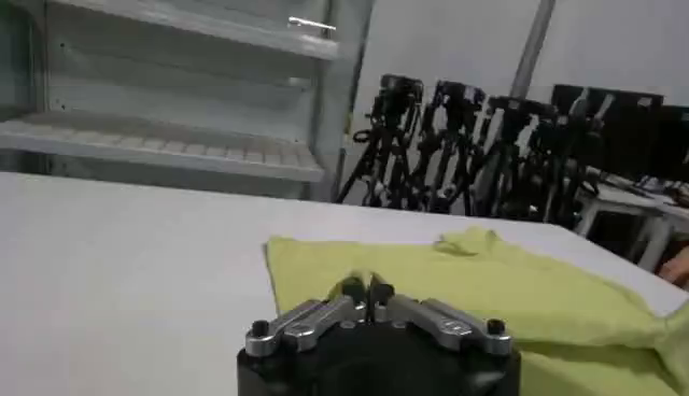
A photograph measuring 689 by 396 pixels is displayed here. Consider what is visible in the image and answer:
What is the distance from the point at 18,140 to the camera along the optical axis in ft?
2.917

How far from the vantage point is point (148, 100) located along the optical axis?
126.1 centimetres

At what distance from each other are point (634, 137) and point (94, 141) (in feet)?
6.560

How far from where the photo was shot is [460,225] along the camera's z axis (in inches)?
27.55

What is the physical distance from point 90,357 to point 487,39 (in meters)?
1.964

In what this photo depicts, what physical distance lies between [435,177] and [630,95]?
94.1 cm

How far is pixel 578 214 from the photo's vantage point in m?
1.432

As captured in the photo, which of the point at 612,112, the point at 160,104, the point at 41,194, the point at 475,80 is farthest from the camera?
the point at 475,80

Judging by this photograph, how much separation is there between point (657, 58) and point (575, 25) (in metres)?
0.639

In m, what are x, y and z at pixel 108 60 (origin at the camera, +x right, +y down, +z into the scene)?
(-0.803, -0.480, 1.191)

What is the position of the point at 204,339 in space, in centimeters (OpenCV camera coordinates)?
(-11.7, 11.3, 29.2)

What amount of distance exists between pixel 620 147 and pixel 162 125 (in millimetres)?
1896

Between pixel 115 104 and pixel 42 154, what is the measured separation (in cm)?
29.1

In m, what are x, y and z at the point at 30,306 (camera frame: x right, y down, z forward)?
(-0.259, 0.085, 0.290)

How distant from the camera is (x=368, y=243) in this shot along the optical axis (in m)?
0.527

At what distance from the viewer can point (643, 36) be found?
6.421 feet

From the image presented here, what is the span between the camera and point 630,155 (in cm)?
153.2

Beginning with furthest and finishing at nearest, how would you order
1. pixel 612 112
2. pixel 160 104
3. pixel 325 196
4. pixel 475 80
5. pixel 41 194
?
1. pixel 475 80
2. pixel 612 112
3. pixel 160 104
4. pixel 325 196
5. pixel 41 194

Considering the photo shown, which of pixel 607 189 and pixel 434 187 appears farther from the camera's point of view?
pixel 607 189

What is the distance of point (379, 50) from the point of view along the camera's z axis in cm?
161.6

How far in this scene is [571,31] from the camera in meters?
1.839

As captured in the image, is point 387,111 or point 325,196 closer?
point 325,196
